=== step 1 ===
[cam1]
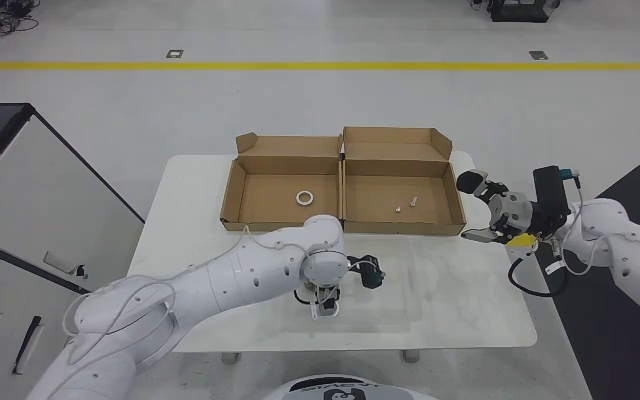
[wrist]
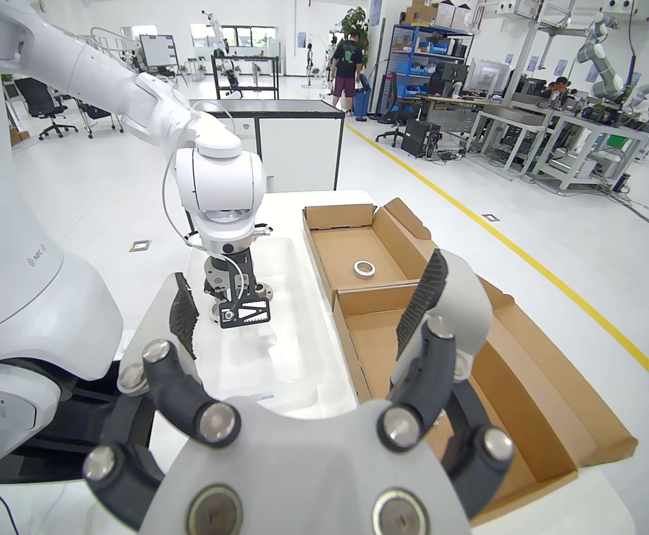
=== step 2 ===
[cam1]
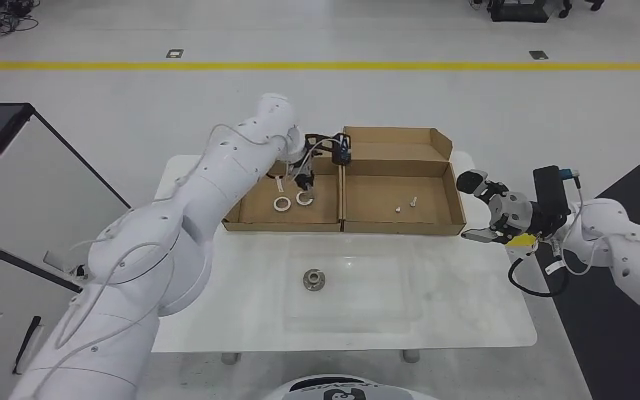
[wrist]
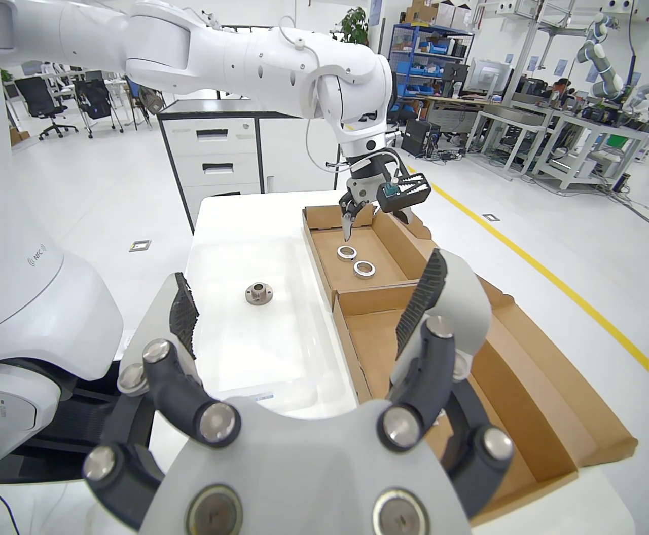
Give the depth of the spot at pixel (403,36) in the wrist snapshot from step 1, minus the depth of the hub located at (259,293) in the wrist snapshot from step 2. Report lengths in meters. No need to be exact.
4.0 meters
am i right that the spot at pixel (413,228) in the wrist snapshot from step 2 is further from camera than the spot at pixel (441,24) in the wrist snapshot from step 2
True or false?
False
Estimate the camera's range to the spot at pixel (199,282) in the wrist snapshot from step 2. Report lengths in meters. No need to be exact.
~0.5 meters
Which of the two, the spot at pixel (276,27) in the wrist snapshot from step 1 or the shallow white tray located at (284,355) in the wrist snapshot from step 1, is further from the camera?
The spot at pixel (276,27) in the wrist snapshot from step 1
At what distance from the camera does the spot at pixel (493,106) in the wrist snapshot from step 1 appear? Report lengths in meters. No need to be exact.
~3.3 meters
